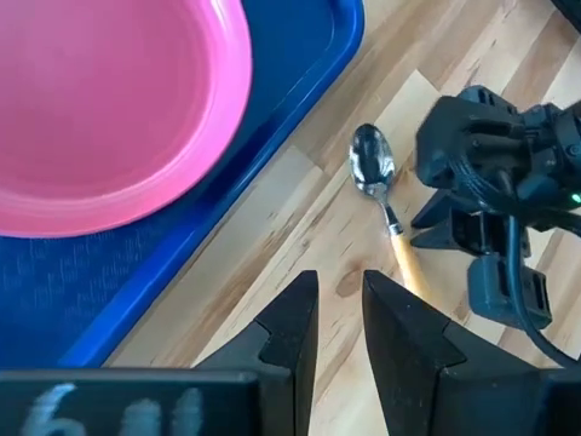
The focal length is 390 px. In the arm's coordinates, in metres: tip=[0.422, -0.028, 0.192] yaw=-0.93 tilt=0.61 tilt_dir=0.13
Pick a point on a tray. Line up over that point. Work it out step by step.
Tray: pixel (33, 303)
Going straight down, the gripper lands at: (237, 290)
Offset right in the picture ≈ -0.133 m
Offset up in the picture ≈ -0.009 m
Picture right, in the arm's axes = (cos(yaw), sin(yaw)) = (cos(-0.93), sin(-0.93)) = (0.598, -0.802)
Picture up, in the arm's axes = (-sin(yaw), cos(yaw)) = (0.802, 0.598)
Move = offset right × picture right + offset up × picture up = -0.133 × (0.598, -0.802) + (-0.009) × (0.802, 0.598) = (-0.087, 0.101) m
New position = tip + move = (0.422, -0.028) + (-0.087, 0.101) = (0.335, 0.073) m
Distance to move = √((-0.087)² + 0.101²) = 0.133 m
Already lined up (within 0.02 m)? 0.133 ≥ 0.02, so no
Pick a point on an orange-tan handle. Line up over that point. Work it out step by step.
Orange-tan handle: pixel (409, 265)
Going straight down, the gripper lands at: (237, 290)
Offset right in the picture ≈ 0.148 m
Offset up in the picture ≈ 0.021 m
Picture right, in the arm's axes = (cos(yaw), sin(yaw)) = (cos(-0.93), sin(-0.93)) = (0.598, -0.802)
Picture up, in the arm's axes = (-sin(yaw), cos(yaw)) = (0.802, 0.598)
Move = offset right × picture right + offset up × picture up = 0.148 × (0.598, -0.802) + 0.021 × (0.802, 0.598) = (0.105, -0.106) m
New position = tip + move = (0.422, -0.028) + (0.105, -0.106) = (0.527, -0.134) m
Distance to move = √(0.105² + (-0.106)²) = 0.149 m
Already lined up (within 0.02 m)? 0.149 ≥ 0.02, so no
